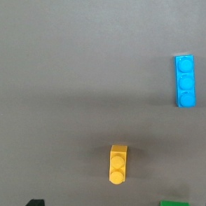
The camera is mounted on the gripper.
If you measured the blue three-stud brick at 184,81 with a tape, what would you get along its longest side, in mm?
About 94 millimeters
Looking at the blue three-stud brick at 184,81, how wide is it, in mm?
About 36 millimeters
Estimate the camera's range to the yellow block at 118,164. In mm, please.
About 511 millimeters
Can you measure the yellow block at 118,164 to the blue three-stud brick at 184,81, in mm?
About 197 millimeters
